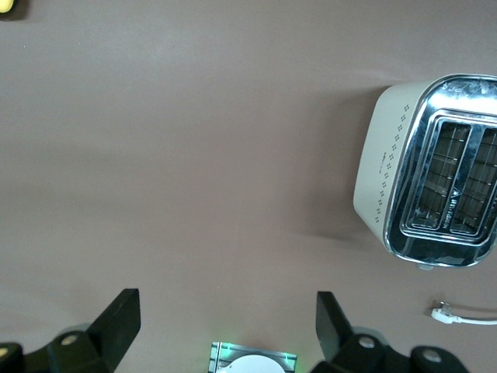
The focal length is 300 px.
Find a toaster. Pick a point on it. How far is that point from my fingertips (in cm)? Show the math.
Where the fingertips would meet: at (230, 297), depth ≈ 16.4 cm
Toaster: at (425, 190), depth ≈ 41.8 cm
Ahead = object depth − fingertip depth = 41.8 − 16.4 = 25.4 cm
Right of the fingertips ≈ 25.5 cm
Down from the fingertips ≈ -5.6 cm
Straight-line distance = √(ahead² + right² + down²) = √(25.4² + 25.5² + (-5.6)²) = 36.4 cm
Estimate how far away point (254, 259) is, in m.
0.623
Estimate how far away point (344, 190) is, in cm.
57.4
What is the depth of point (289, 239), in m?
0.607
